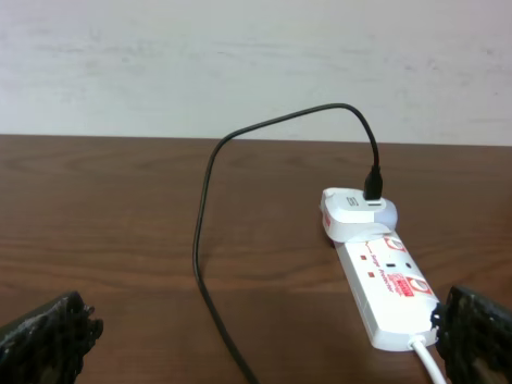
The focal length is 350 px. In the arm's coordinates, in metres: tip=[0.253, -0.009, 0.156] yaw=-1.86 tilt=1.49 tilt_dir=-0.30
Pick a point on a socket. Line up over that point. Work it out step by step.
Socket: at (386, 284)
Spot straight below the gripper: below the picture
Offset right in the picture ≈ 0.112 m
Offset up in the picture ≈ 0.159 m
Picture right, in the arm's axes = (cos(yaw), sin(yaw)) = (cos(-1.86), sin(-1.86)) = (-0.285, -0.958)
Picture up, in the arm's axes = (-sin(yaw), cos(yaw)) = (0.958, -0.285)
Move = offset right · picture right + offset up · picture up = 0.112 · (-0.285, -0.958) + 0.159 · (0.958, -0.285) = (0.120, -0.153) m
Goal = tip + move = (0.253, -0.009) + (0.120, -0.153) = (0.373, -0.162) m
Distance to move = √(0.120² + (-0.153)²) = 0.194 m
Lined up before the move (within 0.02 m)? 0.194 ≥ 0.02, so no
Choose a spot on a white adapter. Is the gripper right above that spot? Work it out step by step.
White adapter: at (354, 212)
Spot straight below the gripper: below the picture
Offset right in the picture ≈ 0.095 m
Offset up in the picture ≈ 0.221 m
Picture right, in the arm's axes = (cos(yaw), sin(yaw)) = (cos(-1.86), sin(-1.86)) = (-0.285, -0.958)
Picture up, in the arm's axes = (-sin(yaw), cos(yaw)) = (0.958, -0.285)
Move = offset right · picture right + offset up · picture up = 0.095 · (-0.285, -0.958) + 0.221 · (0.958, -0.285) = (0.185, -0.154) m
Goal = tip + move = (0.253, -0.009) + (0.185, -0.154) = (0.438, -0.163) m
Distance to move = √(0.185² + (-0.154)²) = 0.241 m
Lined up (within 0.02 m)? 0.241 ≥ 0.02, so no
